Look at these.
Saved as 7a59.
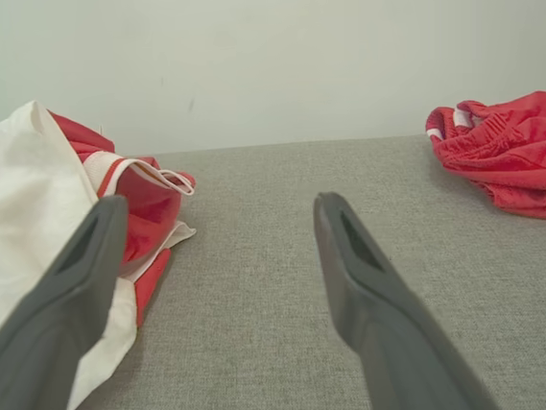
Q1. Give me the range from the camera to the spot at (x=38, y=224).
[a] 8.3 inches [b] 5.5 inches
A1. [a]

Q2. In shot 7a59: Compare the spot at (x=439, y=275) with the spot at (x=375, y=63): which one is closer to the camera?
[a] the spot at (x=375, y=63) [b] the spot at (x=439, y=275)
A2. [b]

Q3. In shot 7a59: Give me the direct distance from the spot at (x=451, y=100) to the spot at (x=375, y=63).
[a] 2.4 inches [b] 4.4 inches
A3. [b]

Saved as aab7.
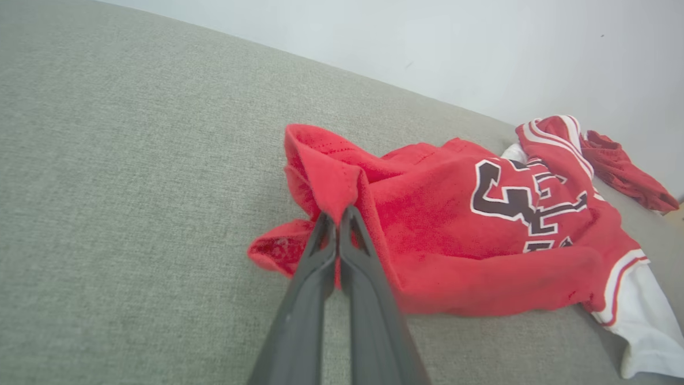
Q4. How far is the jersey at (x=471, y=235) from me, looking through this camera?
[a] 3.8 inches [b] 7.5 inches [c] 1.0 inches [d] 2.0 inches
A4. [b]

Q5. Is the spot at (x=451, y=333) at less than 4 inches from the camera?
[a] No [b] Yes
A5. [a]

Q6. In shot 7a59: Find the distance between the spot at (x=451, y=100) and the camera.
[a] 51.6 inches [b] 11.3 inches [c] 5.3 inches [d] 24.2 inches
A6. [d]

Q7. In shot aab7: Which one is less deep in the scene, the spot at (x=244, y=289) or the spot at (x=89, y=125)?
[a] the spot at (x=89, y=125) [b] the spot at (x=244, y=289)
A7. [b]

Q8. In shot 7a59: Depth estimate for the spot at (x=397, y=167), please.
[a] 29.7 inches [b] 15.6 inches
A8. [b]

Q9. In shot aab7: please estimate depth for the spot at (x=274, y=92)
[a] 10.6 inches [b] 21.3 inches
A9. [a]

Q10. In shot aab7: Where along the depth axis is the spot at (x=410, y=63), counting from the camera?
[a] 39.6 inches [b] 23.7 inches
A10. [b]

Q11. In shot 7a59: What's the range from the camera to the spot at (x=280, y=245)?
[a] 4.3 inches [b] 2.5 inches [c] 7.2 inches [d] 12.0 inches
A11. [d]

